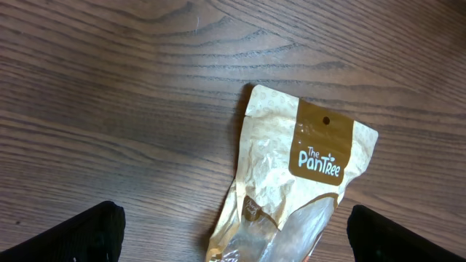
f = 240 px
[request] how much left or right till im lined up with the crinkled tan pouch
[reply] right 6.3 cm
[request] how much further does the gripper need to advance to be level with the crinkled tan pouch
[reply] around 10.6 cm
